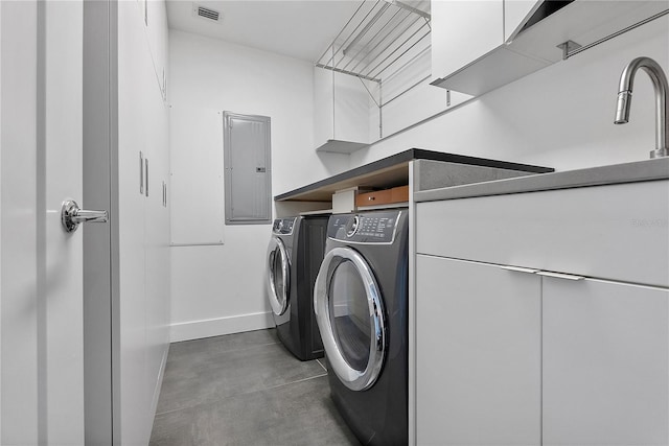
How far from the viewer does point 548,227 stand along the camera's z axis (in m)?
0.60

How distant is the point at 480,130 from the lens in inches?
65.4

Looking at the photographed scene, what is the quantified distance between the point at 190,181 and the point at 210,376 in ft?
5.05

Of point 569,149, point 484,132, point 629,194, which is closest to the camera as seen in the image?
point 629,194

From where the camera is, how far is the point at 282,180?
2.80m

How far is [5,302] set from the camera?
325 mm

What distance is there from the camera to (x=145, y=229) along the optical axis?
1200 millimetres

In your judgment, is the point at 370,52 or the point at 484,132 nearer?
the point at 484,132

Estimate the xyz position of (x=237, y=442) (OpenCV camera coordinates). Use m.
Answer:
(-0.42, 0.94, 1.25)

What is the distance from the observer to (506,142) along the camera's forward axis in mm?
1535

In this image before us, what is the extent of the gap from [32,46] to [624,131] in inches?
65.8

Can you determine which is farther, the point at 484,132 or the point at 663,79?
the point at 484,132

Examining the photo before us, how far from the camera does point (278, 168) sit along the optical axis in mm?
2785

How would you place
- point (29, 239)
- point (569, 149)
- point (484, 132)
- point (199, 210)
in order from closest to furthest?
point (29, 239) < point (569, 149) < point (484, 132) < point (199, 210)

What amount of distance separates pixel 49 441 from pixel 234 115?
258 centimetres

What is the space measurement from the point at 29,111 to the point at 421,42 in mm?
2234

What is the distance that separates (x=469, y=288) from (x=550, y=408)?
281mm

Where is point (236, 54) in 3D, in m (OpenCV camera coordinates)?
(-0.88, -1.52, 2.62)

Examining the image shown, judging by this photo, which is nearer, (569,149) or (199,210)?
(569,149)

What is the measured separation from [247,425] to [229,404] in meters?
0.21

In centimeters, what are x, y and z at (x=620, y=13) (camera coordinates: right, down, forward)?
(100, -73, 101)

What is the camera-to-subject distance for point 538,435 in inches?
24.2

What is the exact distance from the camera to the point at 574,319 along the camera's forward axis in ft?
1.81
